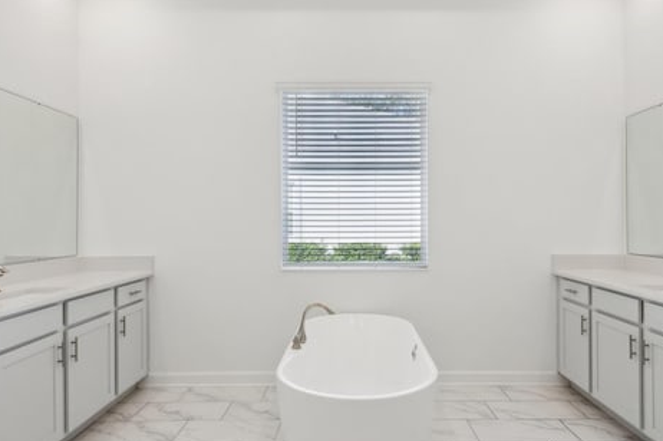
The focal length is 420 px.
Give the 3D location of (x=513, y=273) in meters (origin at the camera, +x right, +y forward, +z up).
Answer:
(1.38, 3.08, -0.40)

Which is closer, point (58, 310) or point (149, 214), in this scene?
point (58, 310)

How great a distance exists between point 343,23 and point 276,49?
1.78 ft

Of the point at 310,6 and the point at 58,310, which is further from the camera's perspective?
the point at 310,6

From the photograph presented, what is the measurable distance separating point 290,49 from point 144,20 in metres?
1.14

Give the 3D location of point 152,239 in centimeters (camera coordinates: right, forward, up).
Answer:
(-134, 322, -14)

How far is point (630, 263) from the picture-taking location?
9.82 feet

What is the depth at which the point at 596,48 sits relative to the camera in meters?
3.09

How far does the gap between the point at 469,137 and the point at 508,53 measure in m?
0.70

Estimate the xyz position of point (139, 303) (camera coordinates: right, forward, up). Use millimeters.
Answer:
(-1373, 3064, -603)

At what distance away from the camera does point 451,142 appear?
123 inches

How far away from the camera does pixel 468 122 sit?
10.2 feet

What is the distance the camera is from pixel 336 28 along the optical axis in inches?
124

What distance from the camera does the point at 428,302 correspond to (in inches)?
123

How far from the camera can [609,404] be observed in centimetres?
241

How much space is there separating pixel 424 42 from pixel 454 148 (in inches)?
32.8

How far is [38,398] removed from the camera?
2.09 metres

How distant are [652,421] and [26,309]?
315 cm

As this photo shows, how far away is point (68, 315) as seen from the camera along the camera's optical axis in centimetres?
232

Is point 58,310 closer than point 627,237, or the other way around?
point 58,310

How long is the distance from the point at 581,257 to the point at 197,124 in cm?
308
